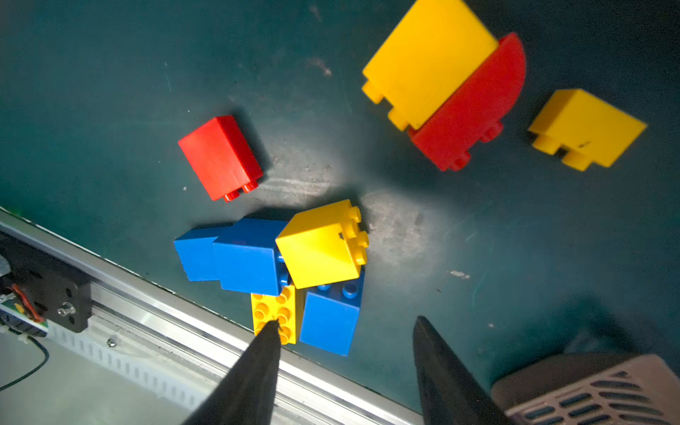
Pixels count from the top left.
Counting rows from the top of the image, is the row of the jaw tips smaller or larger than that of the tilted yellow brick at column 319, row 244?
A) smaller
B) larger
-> B
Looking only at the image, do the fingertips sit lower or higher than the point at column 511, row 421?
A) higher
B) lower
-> A
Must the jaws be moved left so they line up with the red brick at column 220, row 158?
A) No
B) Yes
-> B
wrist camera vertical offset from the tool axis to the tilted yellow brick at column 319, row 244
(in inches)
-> 0.4 inches up.
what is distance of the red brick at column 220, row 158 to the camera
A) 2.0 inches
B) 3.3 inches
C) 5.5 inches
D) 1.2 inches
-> C
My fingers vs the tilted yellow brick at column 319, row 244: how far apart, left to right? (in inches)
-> 0.4 inches to the left.
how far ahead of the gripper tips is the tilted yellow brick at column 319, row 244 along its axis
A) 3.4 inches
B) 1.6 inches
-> B
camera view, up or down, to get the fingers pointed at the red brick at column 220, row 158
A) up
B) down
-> A
